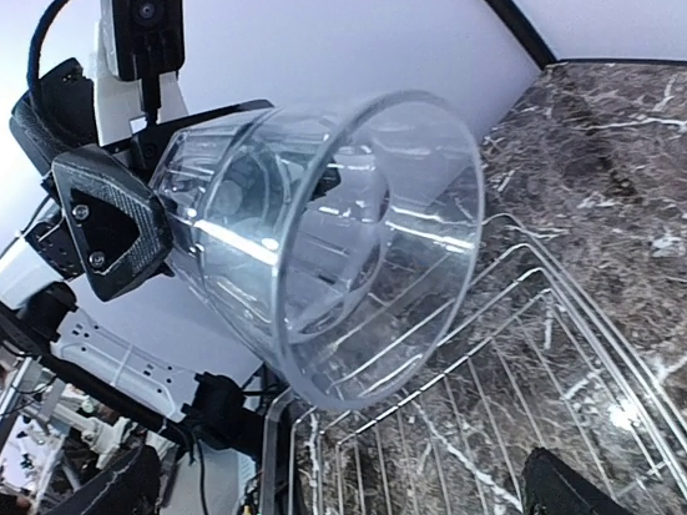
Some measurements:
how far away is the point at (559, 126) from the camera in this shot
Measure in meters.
0.511 m
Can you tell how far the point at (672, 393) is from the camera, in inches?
9.0 in
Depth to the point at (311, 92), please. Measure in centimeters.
61.7 cm
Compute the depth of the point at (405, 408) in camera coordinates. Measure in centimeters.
43.3 cm
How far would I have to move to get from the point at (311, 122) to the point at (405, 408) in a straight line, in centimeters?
40.3 cm
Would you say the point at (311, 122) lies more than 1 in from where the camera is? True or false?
true
